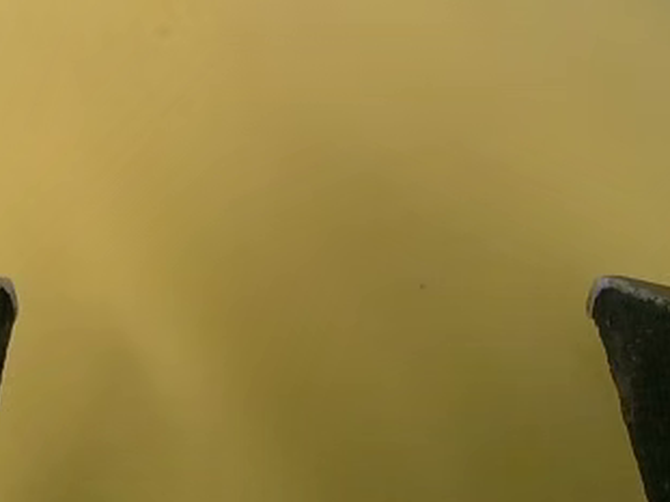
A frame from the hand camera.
Which is the more faraway one, the point at (199, 393) or the point at (664, 335)? point at (199, 393)
So how far away from us is the point at (138, 380) in this picture (cm)? Leave out the unit. 11.5
How far into the scene is the point at (205, 449), counting from the camera (cm)? Leave out the unit. 11.1
Estimate the distance that separates the point at (664, 335) and the point at (138, 380). Answer in cm. Leave out the unit. 6.5
What is the direct line distance between the point at (205, 449) and the point at (199, 393) (cm)? Leave out the unit. 0.8
